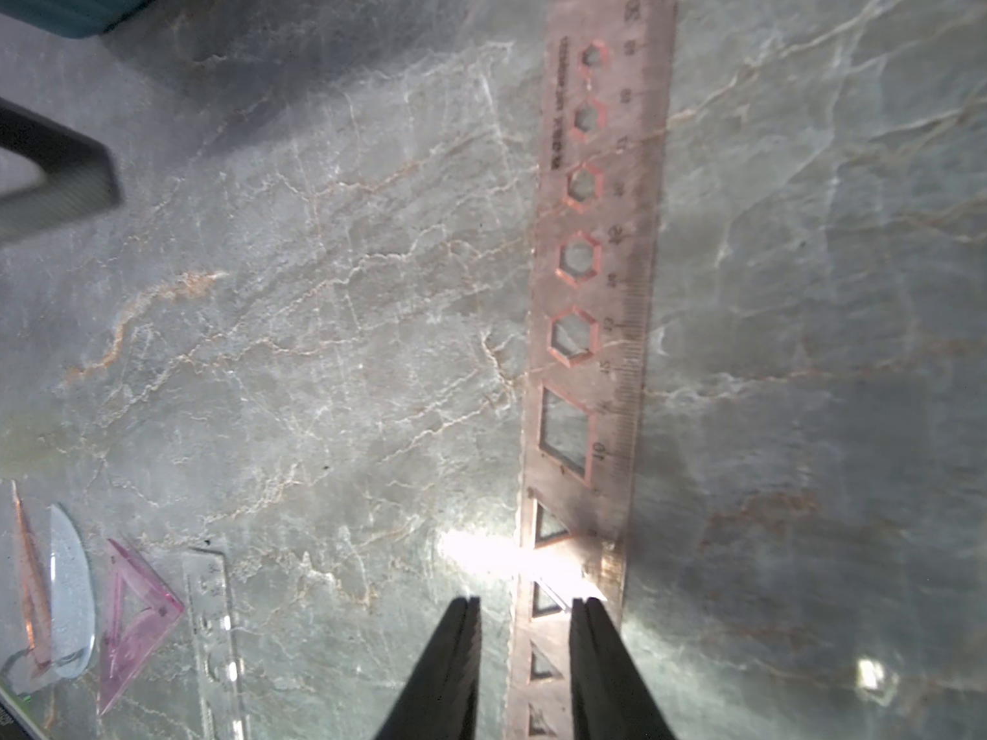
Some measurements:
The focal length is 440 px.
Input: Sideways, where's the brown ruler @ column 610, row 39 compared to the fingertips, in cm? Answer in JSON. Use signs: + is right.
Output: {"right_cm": 2.2}
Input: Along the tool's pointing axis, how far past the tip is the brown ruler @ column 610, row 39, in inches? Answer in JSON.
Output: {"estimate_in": 2.8}
